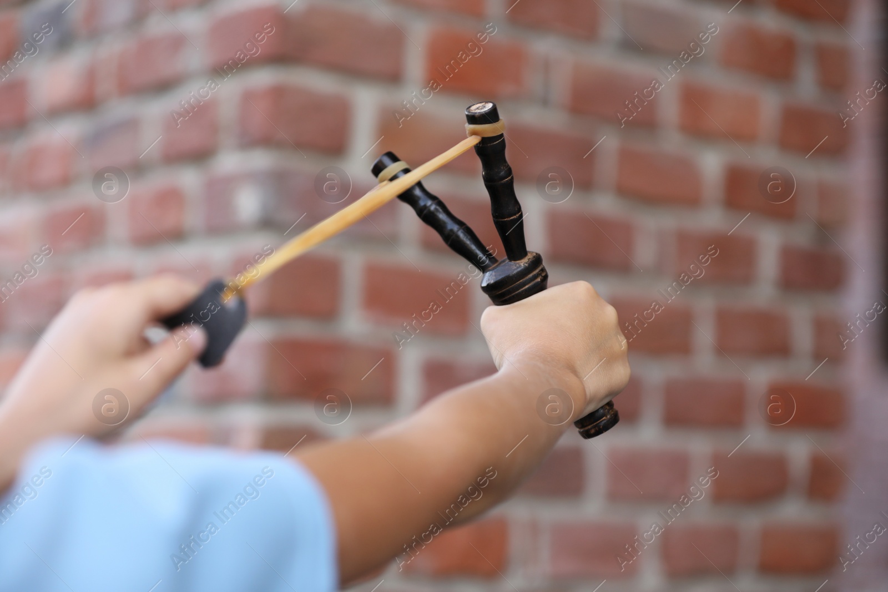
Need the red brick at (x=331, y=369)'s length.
0.20 m
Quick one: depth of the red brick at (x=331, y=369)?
2.23 m
